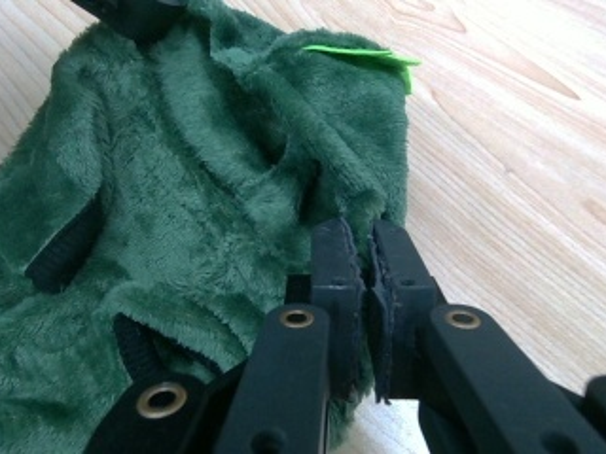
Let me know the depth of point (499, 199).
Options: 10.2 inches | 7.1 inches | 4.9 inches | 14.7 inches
7.1 inches
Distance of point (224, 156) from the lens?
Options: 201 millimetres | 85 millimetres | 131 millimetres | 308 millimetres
131 millimetres
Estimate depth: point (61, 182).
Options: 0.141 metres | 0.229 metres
0.141 metres
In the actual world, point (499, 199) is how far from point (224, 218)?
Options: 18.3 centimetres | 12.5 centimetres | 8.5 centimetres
12.5 centimetres
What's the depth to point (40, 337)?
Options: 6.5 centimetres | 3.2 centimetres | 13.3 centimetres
13.3 centimetres
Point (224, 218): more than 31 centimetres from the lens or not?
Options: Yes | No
No
